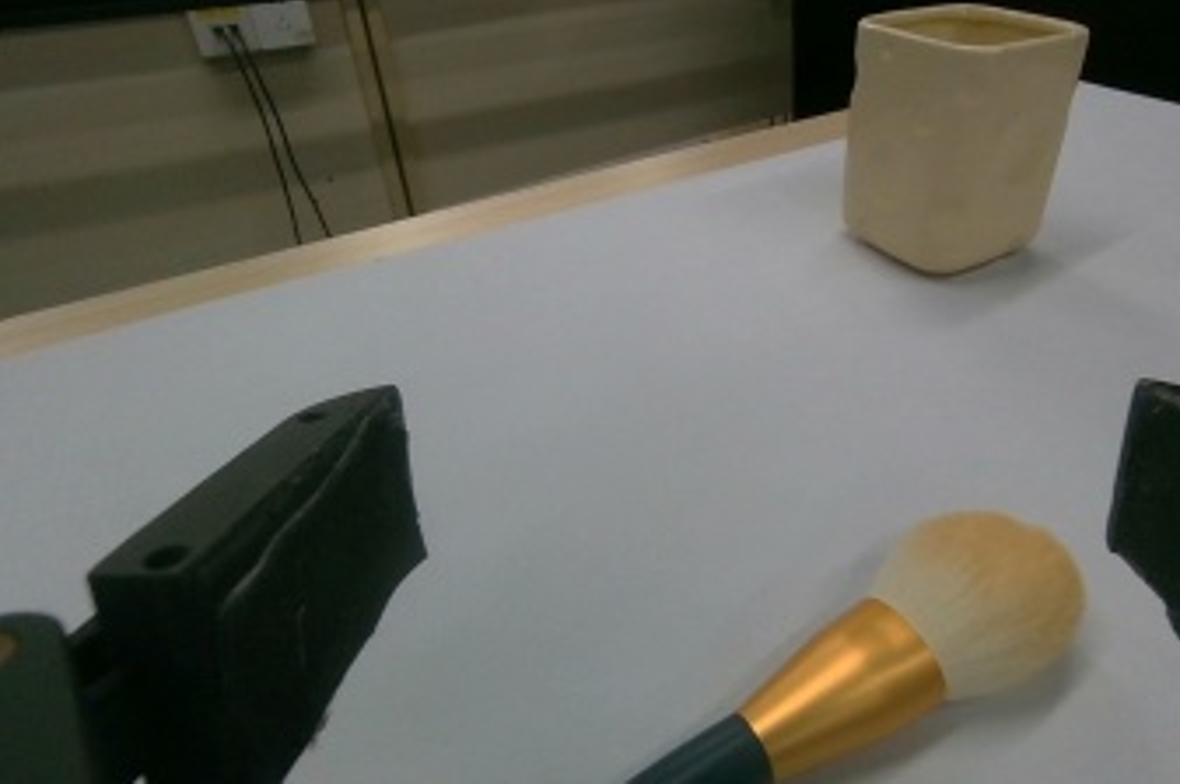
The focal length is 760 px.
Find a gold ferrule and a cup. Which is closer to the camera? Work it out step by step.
Gold ferrule: at (859, 684), depth ~ 17.4 cm
Cup: at (968, 68), depth ~ 31.1 cm
Depths: 17.4 < 31.1
Closer to the camera: gold ferrule
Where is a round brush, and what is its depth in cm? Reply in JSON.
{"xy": [961, 624], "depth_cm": 17.9}
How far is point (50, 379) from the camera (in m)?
0.320
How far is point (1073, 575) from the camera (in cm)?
19.0
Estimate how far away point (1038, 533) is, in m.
0.197
